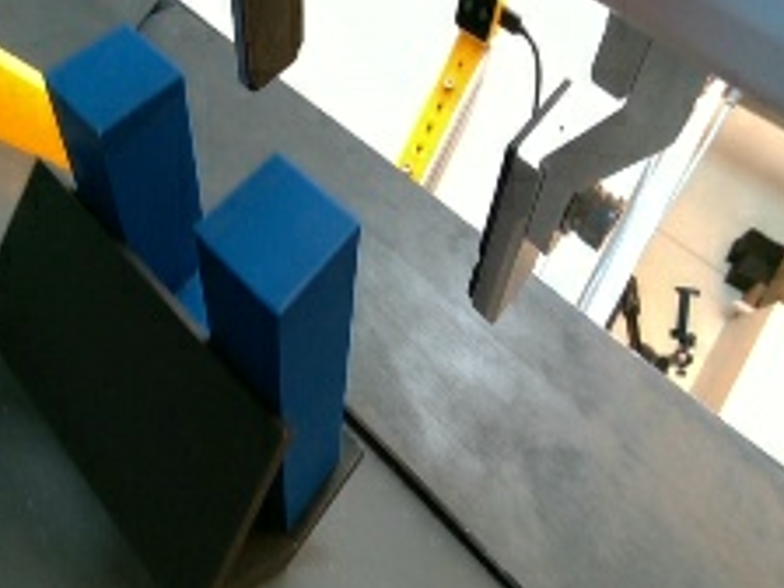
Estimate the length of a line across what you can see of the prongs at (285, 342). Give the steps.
Physical size ≈ 4.0 cm
Opposite edges: (212, 336), (348, 348)
Size in the image = √((348 − 212)² + (348 − 336)²) = 137 px
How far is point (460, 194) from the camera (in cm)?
59.0
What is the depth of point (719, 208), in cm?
522.8
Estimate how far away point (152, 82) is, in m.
0.163
